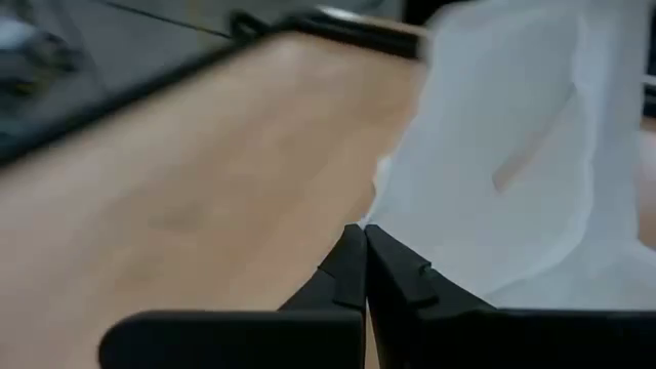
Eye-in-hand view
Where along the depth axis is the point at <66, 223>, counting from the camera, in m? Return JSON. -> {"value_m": 0.275}
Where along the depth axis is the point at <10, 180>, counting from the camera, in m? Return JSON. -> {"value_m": 0.307}
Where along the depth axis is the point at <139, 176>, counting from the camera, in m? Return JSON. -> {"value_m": 0.324}
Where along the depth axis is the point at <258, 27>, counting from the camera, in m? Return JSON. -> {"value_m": 0.615}
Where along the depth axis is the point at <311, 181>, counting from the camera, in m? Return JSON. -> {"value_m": 0.337}
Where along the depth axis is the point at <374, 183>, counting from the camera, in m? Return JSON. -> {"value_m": 0.339}
